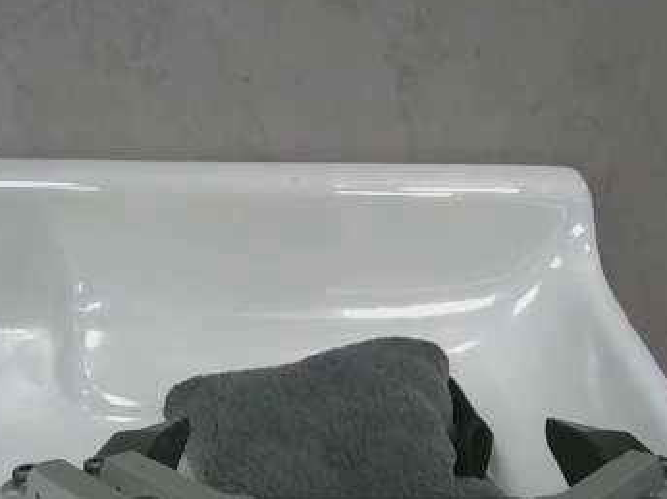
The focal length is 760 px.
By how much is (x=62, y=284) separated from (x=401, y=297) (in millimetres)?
140

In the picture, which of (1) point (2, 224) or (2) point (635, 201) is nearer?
(1) point (2, 224)

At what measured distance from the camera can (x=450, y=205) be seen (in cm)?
31.5

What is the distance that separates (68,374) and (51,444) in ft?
0.11

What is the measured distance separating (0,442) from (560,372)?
0.21m

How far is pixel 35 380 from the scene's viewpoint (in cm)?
29.7

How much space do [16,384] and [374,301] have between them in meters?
0.15

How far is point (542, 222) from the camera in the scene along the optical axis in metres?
0.31

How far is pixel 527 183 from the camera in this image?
1.052 ft

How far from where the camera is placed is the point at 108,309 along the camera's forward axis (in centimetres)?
30.5

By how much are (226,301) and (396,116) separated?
106 mm

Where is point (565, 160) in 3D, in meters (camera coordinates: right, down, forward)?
(0.104, -0.040, 0.337)

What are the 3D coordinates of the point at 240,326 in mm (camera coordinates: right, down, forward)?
(-38, 31, 303)

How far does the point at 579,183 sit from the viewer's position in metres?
0.32

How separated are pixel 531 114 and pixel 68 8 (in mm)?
194

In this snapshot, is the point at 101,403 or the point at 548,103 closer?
the point at 101,403

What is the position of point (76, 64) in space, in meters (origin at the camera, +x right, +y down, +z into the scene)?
(-0.103, -0.074, 0.300)

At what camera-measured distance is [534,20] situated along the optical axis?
0.30m

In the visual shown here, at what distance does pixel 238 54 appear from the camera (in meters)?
0.30

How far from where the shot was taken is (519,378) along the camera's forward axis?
0.29 meters

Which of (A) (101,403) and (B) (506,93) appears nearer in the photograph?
(A) (101,403)
